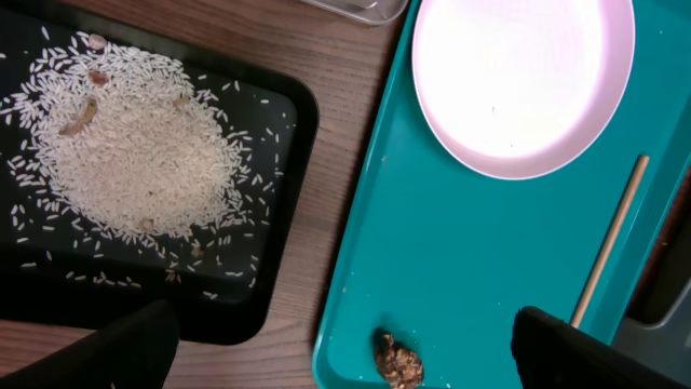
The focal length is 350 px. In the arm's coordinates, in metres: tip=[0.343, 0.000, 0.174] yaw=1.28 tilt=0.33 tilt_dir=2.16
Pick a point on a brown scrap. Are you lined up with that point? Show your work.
Brown scrap: pixel (72, 129)
Spot straight below the gripper: (297, 200)
Offset right in the picture: about -0.142 m
Offset up in the picture: about 0.046 m
Picture right, in the arm's axes = (cos(yaw), sin(yaw)) = (cos(1.28), sin(1.28)) = (0.287, 0.958)
Picture up, in the arm's axes = (-sin(yaw), cos(yaw)) = (-0.958, 0.287)
Move = offset right * picture right + offset up * picture up = -0.142 * (0.287, 0.958) + 0.046 * (-0.958, 0.287) = (-0.085, -0.123) m
Goal = tip + move = (0.343, 0.000) + (-0.085, -0.123) = (0.258, -0.123) m
Length of the move = sqrt((-0.085)^2 + (-0.123)^2) = 0.150 m
Lined up (within 0.02 m)? 0.150 >= 0.02, so no
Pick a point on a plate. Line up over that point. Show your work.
Plate: pixel (522, 63)
Spot straight below the gripper: (297, 200)
Offset right in the picture: about 0.182 m
Offset up in the picture: about 0.101 m
Picture right, in the arm's axes = (cos(yaw), sin(yaw)) = (cos(1.28), sin(1.28)) = (0.287, 0.958)
Picture up, in the arm's axes = (-sin(yaw), cos(yaw)) = (-0.958, 0.287)
Move = offset right * picture right + offset up * picture up = 0.182 * (0.287, 0.958) + 0.101 * (-0.958, 0.287) = (-0.045, 0.203) m
Goal = tip + move = (0.343, 0.000) + (-0.045, 0.203) = (0.298, 0.203) m
Length of the move = sqrt((-0.045)^2 + 0.203^2) = 0.208 m
Already lined up (within 0.02 m)? 0.208 >= 0.02, so no
